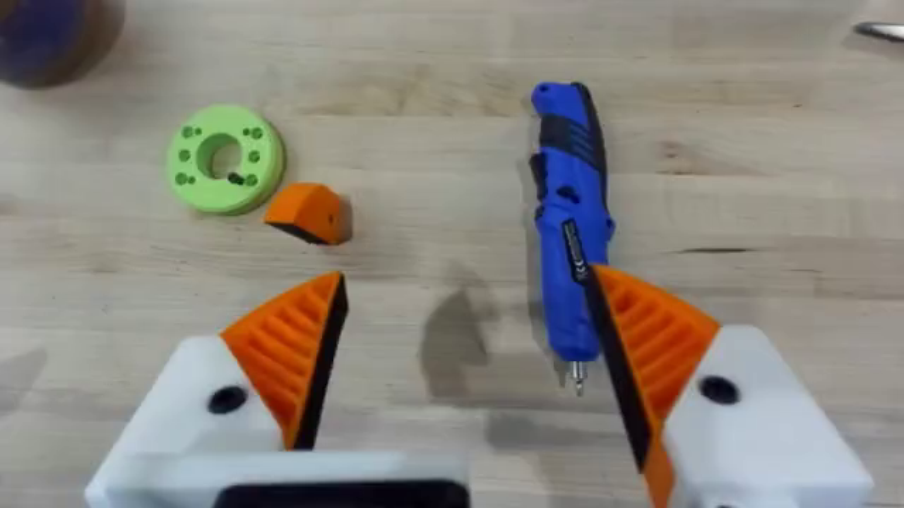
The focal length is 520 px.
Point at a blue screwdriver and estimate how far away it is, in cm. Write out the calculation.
Position in the image: (575, 225)
Opposite edges: (562, 83), (587, 363)
Apparent size = sqrt((587 - 562)**2 + (363 - 83)**2) = 281 px
Real size ~ 20.1 cm
Distance from the camera = focal length * real size / apparent size = 520 * 20.1 / 281 = 37.2 cm
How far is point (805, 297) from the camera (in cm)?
37.7
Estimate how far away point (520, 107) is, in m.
0.41
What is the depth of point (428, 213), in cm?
40.7
